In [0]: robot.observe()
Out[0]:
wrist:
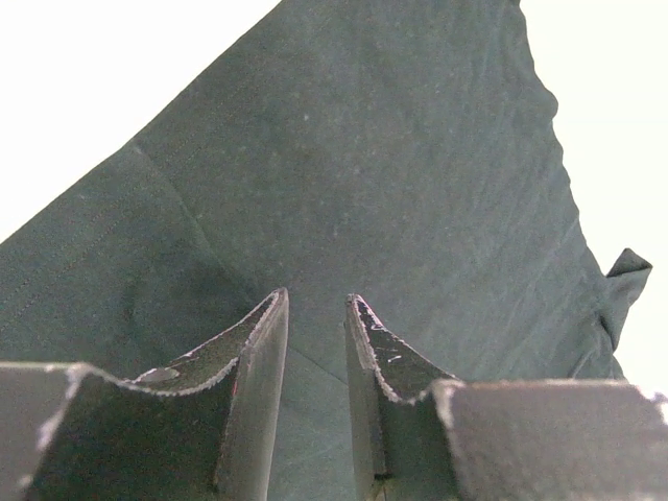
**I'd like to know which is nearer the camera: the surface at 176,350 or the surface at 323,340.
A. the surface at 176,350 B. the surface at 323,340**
A. the surface at 176,350

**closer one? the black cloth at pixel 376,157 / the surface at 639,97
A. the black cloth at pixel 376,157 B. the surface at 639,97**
A. the black cloth at pixel 376,157

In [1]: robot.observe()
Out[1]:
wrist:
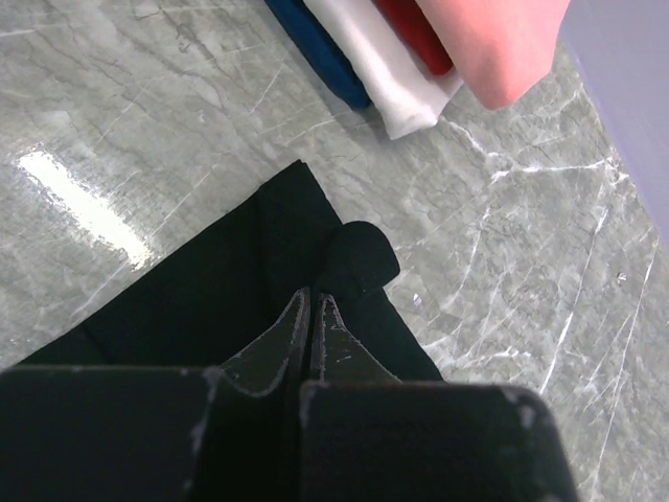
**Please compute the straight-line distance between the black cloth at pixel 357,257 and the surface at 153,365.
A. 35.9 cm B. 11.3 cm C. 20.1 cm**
B. 11.3 cm

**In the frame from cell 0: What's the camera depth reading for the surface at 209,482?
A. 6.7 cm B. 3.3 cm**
A. 6.7 cm

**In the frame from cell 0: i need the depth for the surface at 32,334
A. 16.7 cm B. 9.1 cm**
A. 16.7 cm

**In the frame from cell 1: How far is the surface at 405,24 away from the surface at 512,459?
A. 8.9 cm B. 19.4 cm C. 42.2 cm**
B. 19.4 cm

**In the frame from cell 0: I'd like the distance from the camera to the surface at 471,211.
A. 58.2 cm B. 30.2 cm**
B. 30.2 cm

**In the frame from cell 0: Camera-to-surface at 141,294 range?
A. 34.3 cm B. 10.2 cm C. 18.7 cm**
C. 18.7 cm

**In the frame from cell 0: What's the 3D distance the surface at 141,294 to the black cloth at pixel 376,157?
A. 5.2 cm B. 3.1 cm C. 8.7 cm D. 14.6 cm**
D. 14.6 cm

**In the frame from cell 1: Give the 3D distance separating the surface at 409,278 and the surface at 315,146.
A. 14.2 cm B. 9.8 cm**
B. 9.8 cm

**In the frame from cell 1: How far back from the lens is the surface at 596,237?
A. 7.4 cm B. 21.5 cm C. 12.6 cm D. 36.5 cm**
D. 36.5 cm

